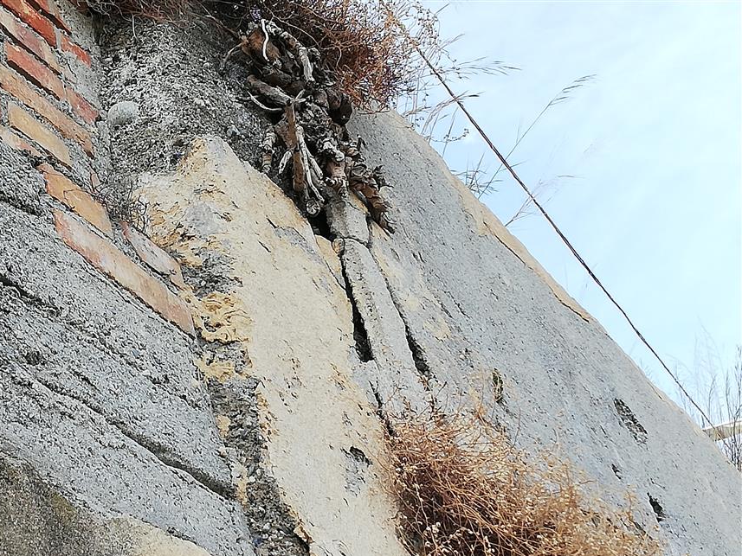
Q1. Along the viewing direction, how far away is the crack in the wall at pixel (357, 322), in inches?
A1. Approx. 87.1 inches.

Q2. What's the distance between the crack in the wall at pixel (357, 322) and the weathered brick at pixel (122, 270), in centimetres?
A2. Approx. 47.5 centimetres.

